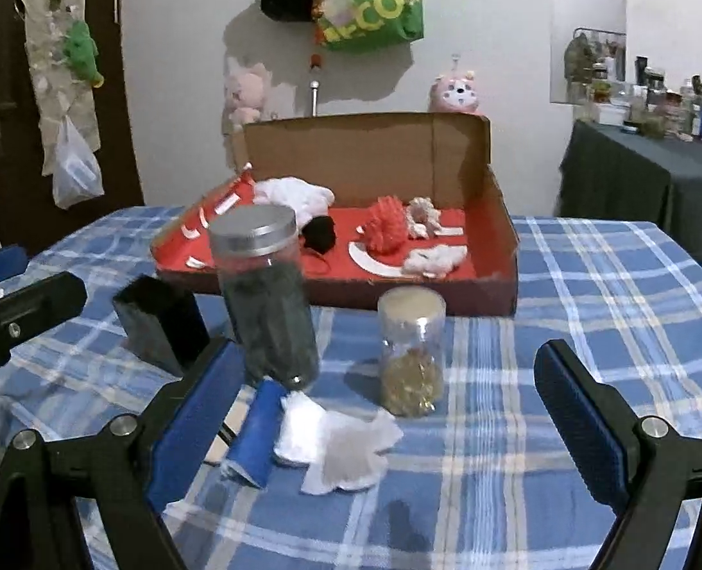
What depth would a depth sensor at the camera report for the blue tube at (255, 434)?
8.7 inches.
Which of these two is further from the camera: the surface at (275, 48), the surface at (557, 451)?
I think the surface at (275, 48).
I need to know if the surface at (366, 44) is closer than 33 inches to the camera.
no
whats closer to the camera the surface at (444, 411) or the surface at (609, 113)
The surface at (444, 411) is closest.
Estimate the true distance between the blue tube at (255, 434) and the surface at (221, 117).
Just about 58.3 inches.
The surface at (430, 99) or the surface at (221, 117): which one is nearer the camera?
Looks like the surface at (430, 99).
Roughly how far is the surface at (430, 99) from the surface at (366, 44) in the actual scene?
That's roughly 11.9 inches.
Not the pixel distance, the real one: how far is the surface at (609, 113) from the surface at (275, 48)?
It comes to 47.1 inches.
